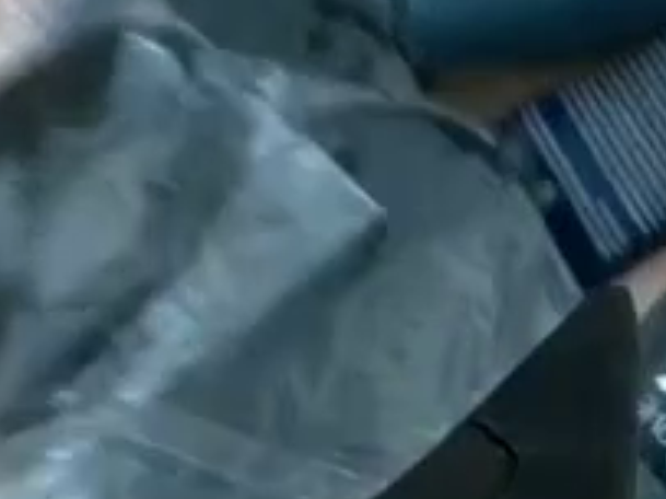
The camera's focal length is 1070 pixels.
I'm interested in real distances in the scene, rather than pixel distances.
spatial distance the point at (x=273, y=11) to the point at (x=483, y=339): 3.6 inches
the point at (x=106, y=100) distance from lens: 8.7 inches
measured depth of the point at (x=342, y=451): 7.2 inches
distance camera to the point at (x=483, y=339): 7.5 inches
